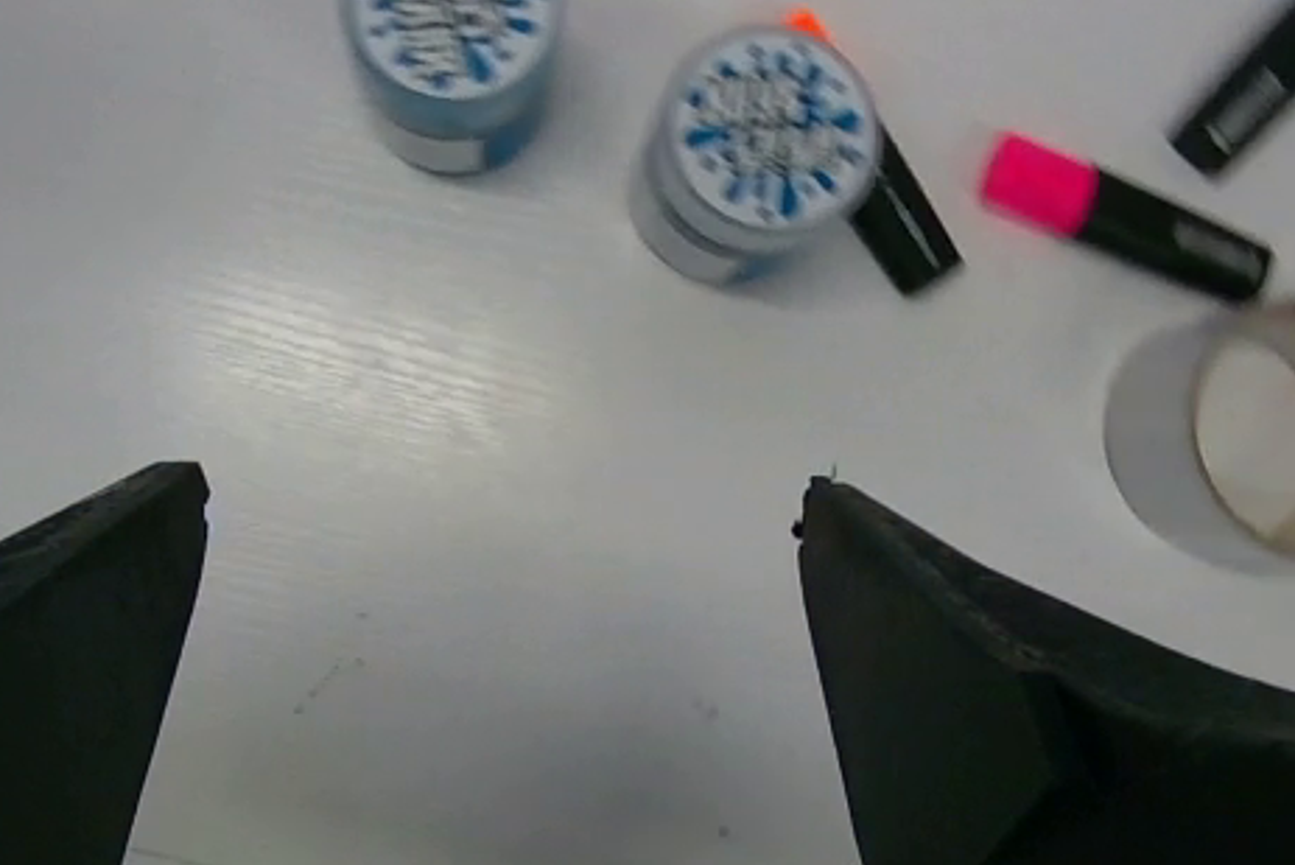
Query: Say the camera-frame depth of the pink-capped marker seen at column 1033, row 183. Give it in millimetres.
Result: 378
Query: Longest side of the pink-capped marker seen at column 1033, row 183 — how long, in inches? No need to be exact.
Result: 4
